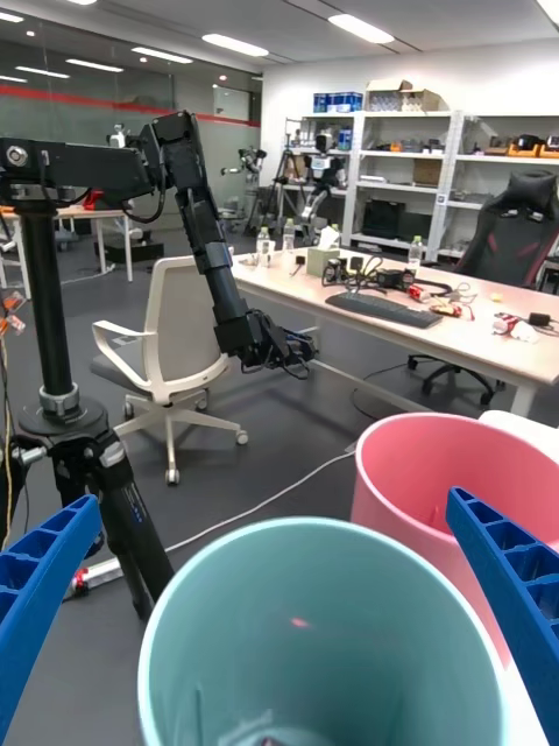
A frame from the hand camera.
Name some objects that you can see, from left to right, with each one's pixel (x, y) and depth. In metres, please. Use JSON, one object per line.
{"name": "black tripod", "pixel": [86, 455], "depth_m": 0.547}
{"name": "white office chair", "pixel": [169, 366], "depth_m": 1.859}
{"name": "plastic water bottle", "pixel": [263, 240], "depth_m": 2.300}
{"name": "plastic water bottle", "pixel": [289, 236], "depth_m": 2.707}
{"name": "teal plastic bucket", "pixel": [292, 632], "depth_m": 0.298}
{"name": "tissue box", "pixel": [318, 259], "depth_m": 2.227}
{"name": "white metal shelf", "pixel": [363, 183], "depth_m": 7.048}
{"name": "black keyboard", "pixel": [372, 305], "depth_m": 1.761}
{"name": "white metal shelf", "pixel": [397, 244], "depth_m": 6.953}
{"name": "pink plastic bucket", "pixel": [408, 464], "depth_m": 0.420}
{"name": "plastic water bottle", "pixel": [416, 250], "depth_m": 2.266}
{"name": "cardboard box", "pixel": [426, 173], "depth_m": 6.581}
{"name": "white metal shelf", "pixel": [468, 205], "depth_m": 6.259}
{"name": "white metal shelf", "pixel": [482, 159], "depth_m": 6.007}
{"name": "black gaming chair", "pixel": [517, 229], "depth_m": 2.727}

